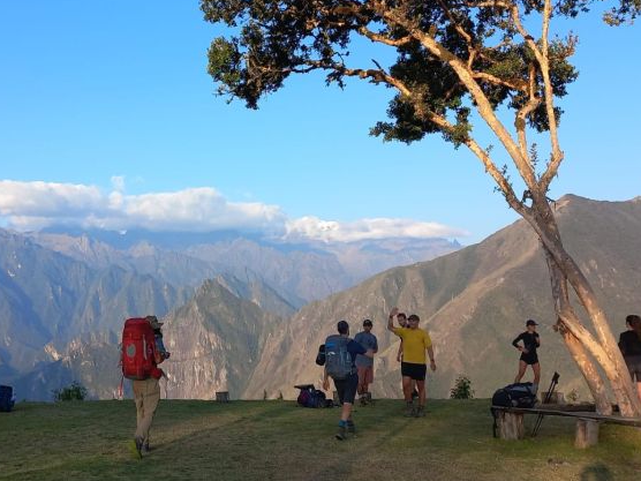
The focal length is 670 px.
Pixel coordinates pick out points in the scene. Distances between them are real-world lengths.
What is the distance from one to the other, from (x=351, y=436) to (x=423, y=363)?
4.15 metres

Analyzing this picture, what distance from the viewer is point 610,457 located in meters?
13.2

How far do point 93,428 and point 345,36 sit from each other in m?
12.6

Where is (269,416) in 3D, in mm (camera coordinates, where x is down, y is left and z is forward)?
(4842, 1429, 18455)

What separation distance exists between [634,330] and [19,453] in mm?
14513

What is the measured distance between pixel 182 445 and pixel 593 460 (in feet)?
25.3

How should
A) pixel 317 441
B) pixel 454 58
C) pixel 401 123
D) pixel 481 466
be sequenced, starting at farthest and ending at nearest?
pixel 401 123
pixel 454 58
pixel 317 441
pixel 481 466

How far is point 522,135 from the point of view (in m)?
16.4

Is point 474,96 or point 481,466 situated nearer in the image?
point 481,466

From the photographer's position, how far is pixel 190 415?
18865mm

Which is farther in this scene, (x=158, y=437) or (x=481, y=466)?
(x=158, y=437)

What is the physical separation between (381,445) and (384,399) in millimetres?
10257

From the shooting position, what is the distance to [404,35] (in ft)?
61.2

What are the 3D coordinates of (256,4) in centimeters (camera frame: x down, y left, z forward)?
(-631, 173, 1793)

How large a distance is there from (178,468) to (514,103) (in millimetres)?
13575

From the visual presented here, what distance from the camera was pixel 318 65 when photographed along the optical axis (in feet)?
63.5

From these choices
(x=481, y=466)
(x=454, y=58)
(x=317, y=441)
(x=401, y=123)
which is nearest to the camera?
(x=481, y=466)

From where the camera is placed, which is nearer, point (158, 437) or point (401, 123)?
point (158, 437)

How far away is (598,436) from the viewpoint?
47.0ft

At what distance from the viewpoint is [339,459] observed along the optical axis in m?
12.3

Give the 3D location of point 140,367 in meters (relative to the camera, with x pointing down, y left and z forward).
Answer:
(2.40, 3.41, 12.39)

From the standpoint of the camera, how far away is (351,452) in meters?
13.0

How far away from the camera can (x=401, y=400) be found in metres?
21.9
